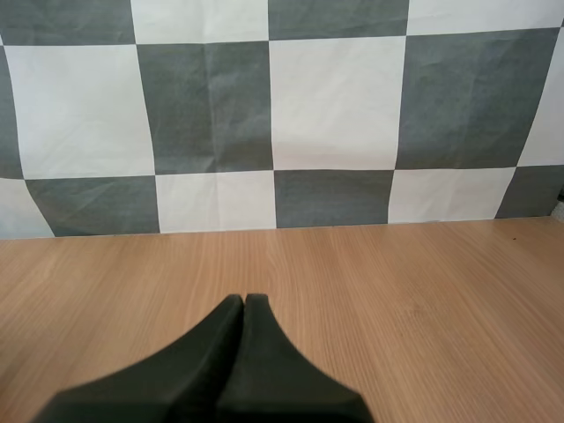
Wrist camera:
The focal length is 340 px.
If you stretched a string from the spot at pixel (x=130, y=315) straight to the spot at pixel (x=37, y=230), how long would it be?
About 24.1 centimeters.
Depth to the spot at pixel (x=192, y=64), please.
That's 39.9 centimeters.
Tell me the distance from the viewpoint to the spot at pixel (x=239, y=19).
The camera is 38.1 centimeters from the spot at pixel (x=239, y=19).
